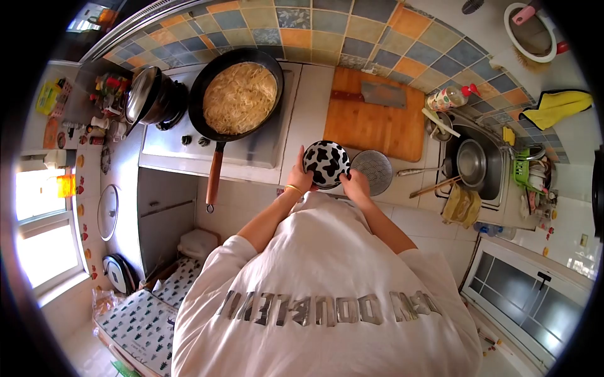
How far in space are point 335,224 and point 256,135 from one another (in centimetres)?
60.7

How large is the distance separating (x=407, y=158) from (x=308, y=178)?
421mm

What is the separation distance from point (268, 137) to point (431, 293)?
2.344 feet

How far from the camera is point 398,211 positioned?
1.466 metres

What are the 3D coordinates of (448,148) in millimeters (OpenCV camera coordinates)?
(840, -278, 946)

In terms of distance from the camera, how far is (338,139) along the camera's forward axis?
0.658 meters

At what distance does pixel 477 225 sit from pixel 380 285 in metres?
2.314

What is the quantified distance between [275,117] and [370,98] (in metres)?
0.368

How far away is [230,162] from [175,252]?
89.3cm

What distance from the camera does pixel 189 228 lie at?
4.126 feet

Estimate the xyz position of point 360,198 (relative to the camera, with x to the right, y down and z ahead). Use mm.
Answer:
(123, 12, 482)

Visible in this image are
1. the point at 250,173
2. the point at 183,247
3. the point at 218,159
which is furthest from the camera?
the point at 183,247

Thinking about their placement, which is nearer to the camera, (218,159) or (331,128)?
(218,159)

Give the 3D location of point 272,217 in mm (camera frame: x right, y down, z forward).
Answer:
(-87, 53, 426)

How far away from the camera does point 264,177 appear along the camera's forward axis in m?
0.673

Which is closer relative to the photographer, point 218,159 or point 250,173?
point 218,159

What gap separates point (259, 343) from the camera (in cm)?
15.0

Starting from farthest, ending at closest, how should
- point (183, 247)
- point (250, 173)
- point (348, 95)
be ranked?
point (183, 247), point (250, 173), point (348, 95)

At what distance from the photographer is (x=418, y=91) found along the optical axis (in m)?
0.627

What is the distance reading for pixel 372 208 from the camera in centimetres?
46.2

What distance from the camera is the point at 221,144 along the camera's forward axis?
0.507 metres

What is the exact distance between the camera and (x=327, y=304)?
0.199m
